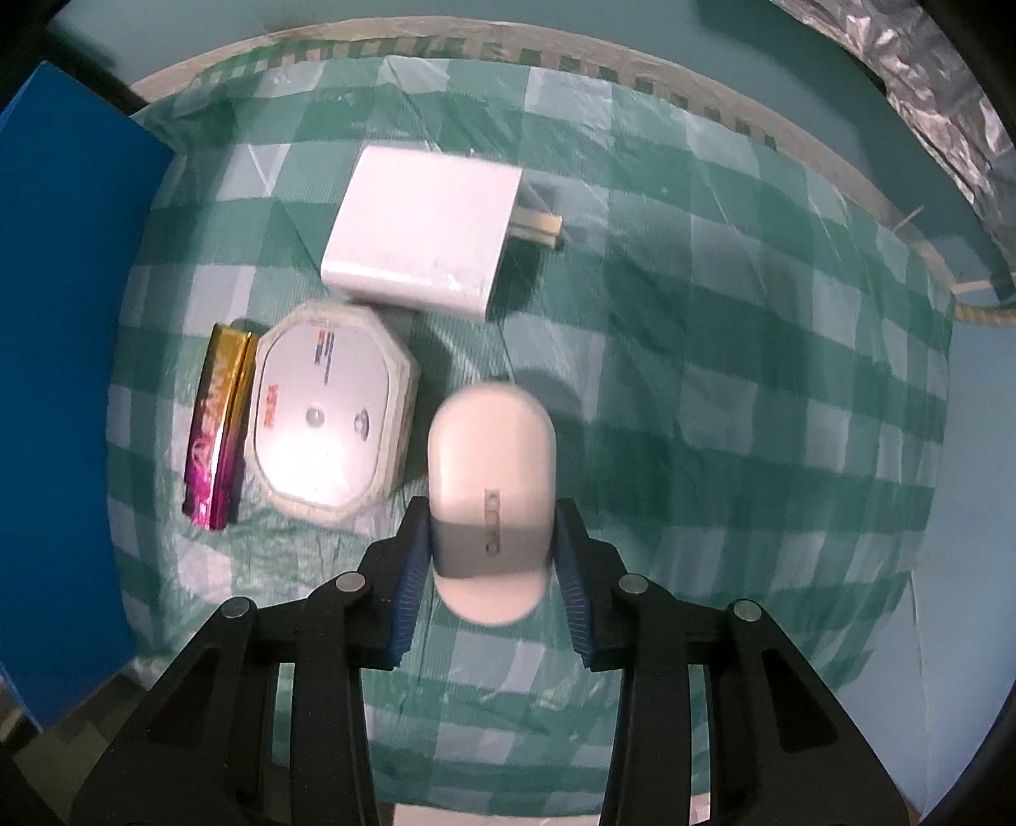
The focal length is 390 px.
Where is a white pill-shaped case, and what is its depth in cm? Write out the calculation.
Position in the image: (491, 483)
Endpoints: (428, 504), (555, 504)
Size in pixels = 555 − 428 = 127 px
Real size ≈ 3.4 cm
Depth = focal length × real size ÷ size in pixels = 390 × 3.4 ÷ 127 = 10.4 cm
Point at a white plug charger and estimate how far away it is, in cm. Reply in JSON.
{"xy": [423, 226], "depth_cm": 9.8}
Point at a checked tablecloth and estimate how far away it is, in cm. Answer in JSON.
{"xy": [731, 394], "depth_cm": 12.7}
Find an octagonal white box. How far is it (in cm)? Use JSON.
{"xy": [331, 423], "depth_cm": 10.8}
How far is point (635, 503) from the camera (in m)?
0.130
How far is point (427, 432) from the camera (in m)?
0.129
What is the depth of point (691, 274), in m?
0.124
